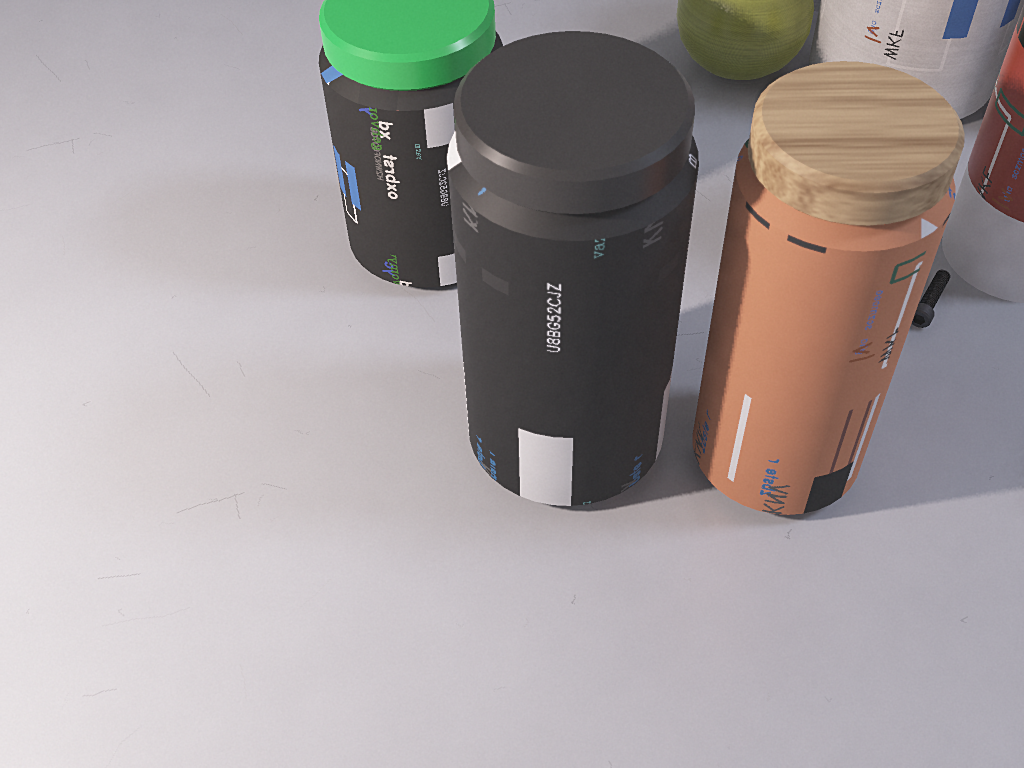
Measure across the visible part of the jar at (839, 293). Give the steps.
Actual size ≈ 5.8 cm
Edges: (722, 253), (912, 319)
Size in the image = √((912 − 722)² + (319 − 253)²) = 201 px
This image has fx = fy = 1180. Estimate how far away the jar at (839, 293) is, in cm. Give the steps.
Depth = focal length × actual size / size in the image = 1180 × 5.8 / 201 = 34.0 cm
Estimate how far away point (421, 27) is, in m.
0.409
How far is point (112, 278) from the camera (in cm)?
49.4
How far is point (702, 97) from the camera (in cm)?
56.5
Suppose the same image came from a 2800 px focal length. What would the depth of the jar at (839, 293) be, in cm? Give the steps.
Depth = focal length × actual size / size in the image = 2800 × 5.8 / 201 = 80.8 cm
